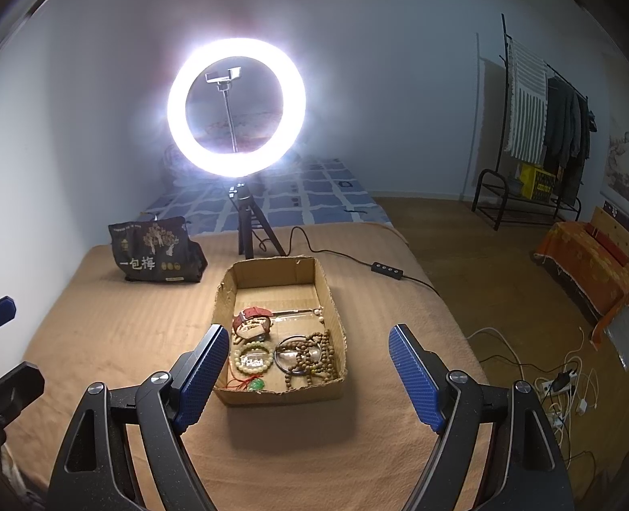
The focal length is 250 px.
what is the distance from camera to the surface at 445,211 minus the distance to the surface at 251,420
137.6 cm.

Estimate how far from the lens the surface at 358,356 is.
34.7 cm.

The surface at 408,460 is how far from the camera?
20.7 cm.

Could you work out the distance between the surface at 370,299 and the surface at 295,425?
26.6 cm.

